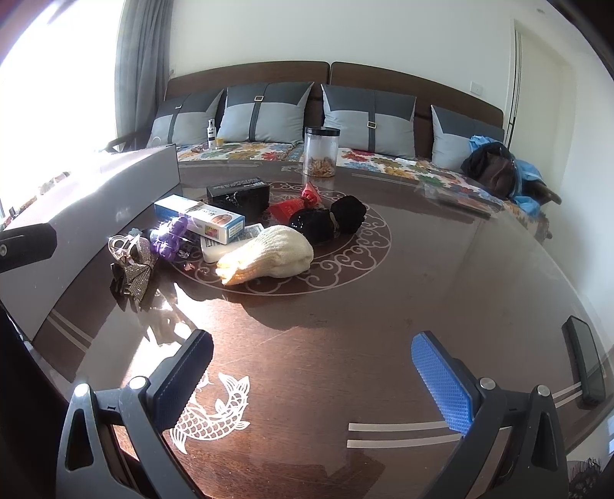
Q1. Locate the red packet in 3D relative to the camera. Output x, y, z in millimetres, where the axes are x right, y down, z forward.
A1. 0, -106, 380

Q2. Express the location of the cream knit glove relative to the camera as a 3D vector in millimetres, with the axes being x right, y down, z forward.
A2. -29, -10, 230

